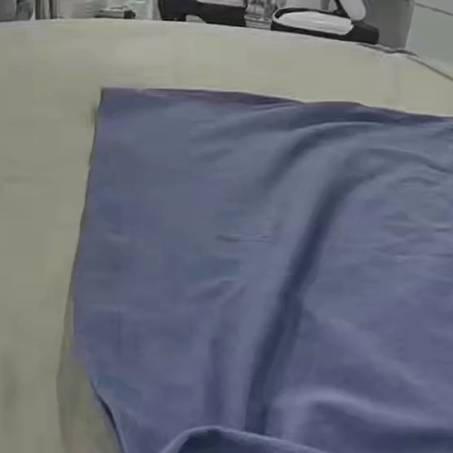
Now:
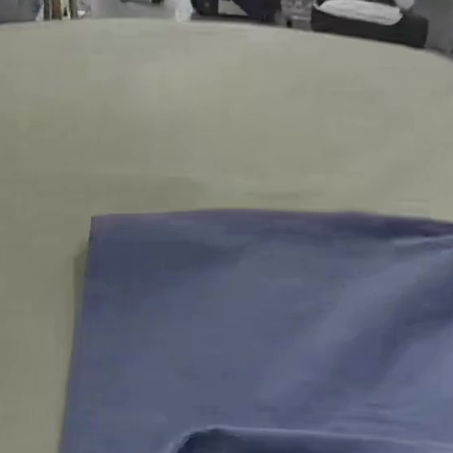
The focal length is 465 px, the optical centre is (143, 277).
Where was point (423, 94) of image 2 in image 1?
[319, 61]
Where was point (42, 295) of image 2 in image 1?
[75, 118]
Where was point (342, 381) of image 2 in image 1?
[215, 131]
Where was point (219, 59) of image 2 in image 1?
[172, 42]
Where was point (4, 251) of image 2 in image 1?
[51, 108]
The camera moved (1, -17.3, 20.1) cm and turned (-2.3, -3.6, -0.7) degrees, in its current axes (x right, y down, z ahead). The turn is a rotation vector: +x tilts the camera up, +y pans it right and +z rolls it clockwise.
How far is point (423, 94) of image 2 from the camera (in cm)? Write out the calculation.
Same point in image 1: (319, 61)
Lens distortion: too large to triangulate
Depth by eye ≈ 47.5 cm
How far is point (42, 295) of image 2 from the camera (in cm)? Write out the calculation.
Same point in image 1: (75, 118)
Lens distortion: too large to triangulate
Depth by eye ≈ 20.9 cm
